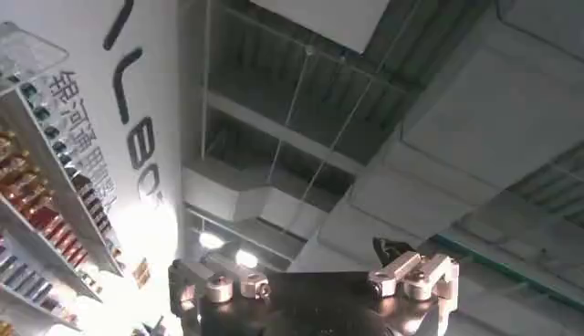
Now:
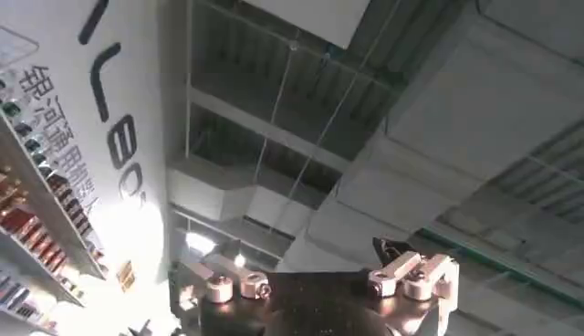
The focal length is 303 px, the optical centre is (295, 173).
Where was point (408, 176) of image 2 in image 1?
[423, 182]
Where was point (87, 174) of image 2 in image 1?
[107, 174]
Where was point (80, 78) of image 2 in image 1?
[104, 81]
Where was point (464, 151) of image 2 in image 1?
[480, 157]
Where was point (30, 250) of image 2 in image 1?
[54, 246]
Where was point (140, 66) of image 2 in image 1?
[159, 70]
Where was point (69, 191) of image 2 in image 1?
[92, 190]
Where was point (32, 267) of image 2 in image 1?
[55, 262]
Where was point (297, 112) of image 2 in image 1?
[312, 116]
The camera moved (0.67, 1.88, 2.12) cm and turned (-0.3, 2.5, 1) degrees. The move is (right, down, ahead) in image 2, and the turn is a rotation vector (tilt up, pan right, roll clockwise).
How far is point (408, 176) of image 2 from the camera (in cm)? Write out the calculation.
In image 1: (423, 182)
Lens distortion: small
With the camera's turn undone = (423, 182) rotated by (0.3, -2.5, -1) degrees = (408, 178)
Parallax in y = 178 - 176 = 2 px, too small to triangulate
Estimated depth: about 282.1 cm
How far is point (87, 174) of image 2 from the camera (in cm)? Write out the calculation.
In image 1: (107, 174)
Lens distortion: small
With the camera's turn undone = (107, 174) rotated by (0.3, -2.5, -1) degrees = (88, 176)
Parallax in y = 176 - 174 = 2 px, too small to triangulate
Estimated depth: about 312.7 cm
